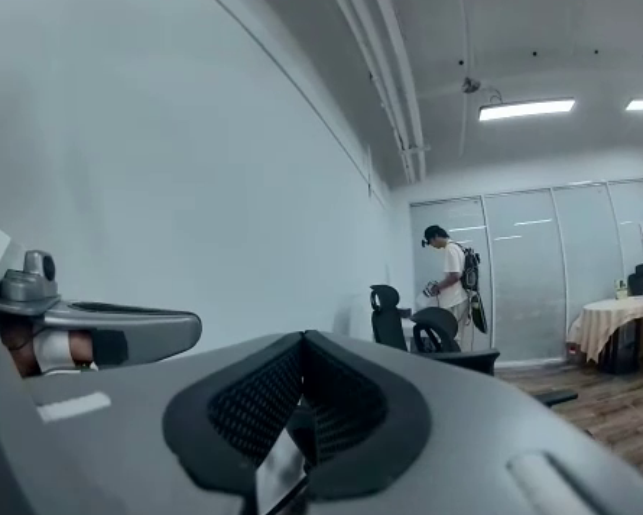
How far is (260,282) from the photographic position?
0.731 meters

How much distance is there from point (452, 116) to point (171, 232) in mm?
3444

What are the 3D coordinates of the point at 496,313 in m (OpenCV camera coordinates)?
(2.219, 0.761, 2.390)

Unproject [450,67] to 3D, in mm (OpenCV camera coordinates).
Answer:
(1585, -2198, 1820)

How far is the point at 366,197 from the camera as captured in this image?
193.3cm

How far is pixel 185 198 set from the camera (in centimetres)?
48.0

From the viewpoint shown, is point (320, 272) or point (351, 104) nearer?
point (320, 272)

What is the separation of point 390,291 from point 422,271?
170.3 centimetres

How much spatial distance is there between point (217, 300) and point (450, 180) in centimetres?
323.6

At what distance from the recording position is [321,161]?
3.860ft

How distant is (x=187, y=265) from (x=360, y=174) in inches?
66.56

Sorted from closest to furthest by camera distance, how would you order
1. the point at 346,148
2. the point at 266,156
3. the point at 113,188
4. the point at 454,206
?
the point at 113,188
the point at 266,156
the point at 346,148
the point at 454,206

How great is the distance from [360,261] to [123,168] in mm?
1547

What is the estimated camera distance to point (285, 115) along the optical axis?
0.864 metres

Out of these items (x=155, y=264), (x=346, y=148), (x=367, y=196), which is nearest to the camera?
(x=155, y=264)

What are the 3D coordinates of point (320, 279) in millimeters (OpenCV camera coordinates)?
(-7, 113, 1104)

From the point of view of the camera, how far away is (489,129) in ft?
7.789

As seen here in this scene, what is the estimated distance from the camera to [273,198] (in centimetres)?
79.8

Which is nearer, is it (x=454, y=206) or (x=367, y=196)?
(x=367, y=196)

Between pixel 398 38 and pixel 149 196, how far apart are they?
1.715m

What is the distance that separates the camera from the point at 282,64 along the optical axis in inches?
32.37

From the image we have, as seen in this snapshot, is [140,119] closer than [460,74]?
Yes

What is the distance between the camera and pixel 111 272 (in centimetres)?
33.3
